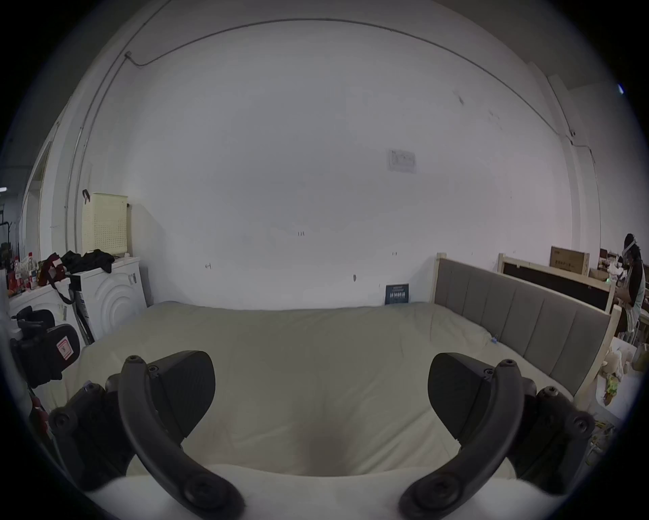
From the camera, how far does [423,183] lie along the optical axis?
115.3 cm

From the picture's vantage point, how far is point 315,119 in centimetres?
104.2

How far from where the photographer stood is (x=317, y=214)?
1140 millimetres

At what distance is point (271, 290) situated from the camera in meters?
1.18

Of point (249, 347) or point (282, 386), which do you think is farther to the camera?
point (249, 347)

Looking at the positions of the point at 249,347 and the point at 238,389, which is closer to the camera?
the point at 238,389

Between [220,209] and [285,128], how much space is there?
674 millimetres

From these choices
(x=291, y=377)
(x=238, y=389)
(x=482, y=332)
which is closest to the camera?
(x=238, y=389)

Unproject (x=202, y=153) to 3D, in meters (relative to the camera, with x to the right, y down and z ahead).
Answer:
(-0.840, -0.733, 1.012)

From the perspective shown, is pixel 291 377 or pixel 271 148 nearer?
pixel 291 377

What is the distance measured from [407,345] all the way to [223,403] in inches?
28.14

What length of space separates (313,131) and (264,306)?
3.869 ft

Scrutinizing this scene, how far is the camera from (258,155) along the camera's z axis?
1.06 meters

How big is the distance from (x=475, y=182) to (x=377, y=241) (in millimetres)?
1033

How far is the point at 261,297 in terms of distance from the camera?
1.18 m

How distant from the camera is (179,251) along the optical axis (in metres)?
1.10

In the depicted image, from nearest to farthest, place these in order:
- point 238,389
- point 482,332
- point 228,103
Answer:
point 238,389
point 482,332
point 228,103

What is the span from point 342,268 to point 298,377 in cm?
74.8

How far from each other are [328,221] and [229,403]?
3.370 feet

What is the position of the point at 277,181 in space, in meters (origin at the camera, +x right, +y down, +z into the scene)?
(-0.292, -0.482, 1.092)

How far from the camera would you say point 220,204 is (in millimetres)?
1083

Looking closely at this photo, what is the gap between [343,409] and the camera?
43.0 centimetres

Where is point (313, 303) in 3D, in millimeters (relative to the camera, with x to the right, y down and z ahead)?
(-70, 278, 1215)
